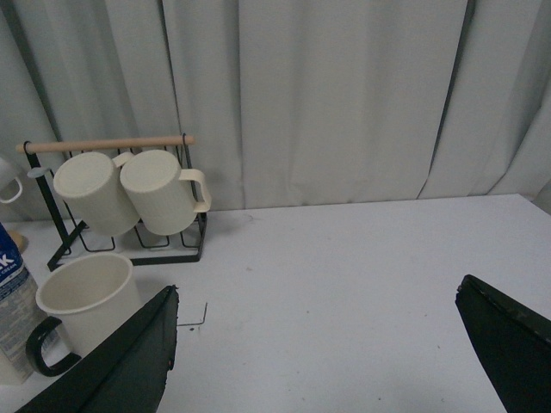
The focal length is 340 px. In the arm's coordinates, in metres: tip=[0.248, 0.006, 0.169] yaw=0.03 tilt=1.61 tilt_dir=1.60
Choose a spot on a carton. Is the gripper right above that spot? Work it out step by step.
Carton: pixel (13, 311)
Where the gripper would land: below the image
Gap right in the image: about -0.264 m
Gap up in the image: about 0.162 m
Image right, in the arm's axes = (cos(yaw), sin(yaw)) = (cos(0.03), sin(0.03)) = (1.000, 0.030)
Image up, in the arm's axes = (-sin(yaw), cos(yaw)) = (-0.030, 1.000)
Move = gap right * image right + gap up * image up = -0.264 * (1.000, 0.030) + 0.162 * (-0.030, 1.000) = (-0.269, 0.154) m
New position = tip + move = (0.248, 0.006) + (-0.269, 0.154) = (-0.021, 0.160) m
Distance to move = sqrt((-0.269)^2 + 0.154^2) = 0.310 m
Lined up (within 0.02 m)? 0.310 >= 0.02, so no
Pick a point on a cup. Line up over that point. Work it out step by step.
Cup: pixel (84, 298)
Where the gripper would land: below the image
Gap right in the image: about -0.241 m
Gap up in the image: about 0.227 m
Image right, in the arm's axes = (cos(yaw), sin(yaw)) = (cos(0.03), sin(0.03)) = (1.000, 0.030)
Image up, in the arm's axes = (-sin(yaw), cos(yaw)) = (-0.030, 1.000)
Move = gap right * image right + gap up * image up = -0.241 * (1.000, 0.030) + 0.227 * (-0.030, 1.000) = (-0.248, 0.220) m
New position = tip + move = (0.248, 0.006) + (-0.248, 0.220) = (0.000, 0.226) m
Distance to move = sqrt((-0.248)^2 + 0.220^2) = 0.332 m
Lined up to begin with (within 0.02 m)? 0.332 >= 0.02, so no
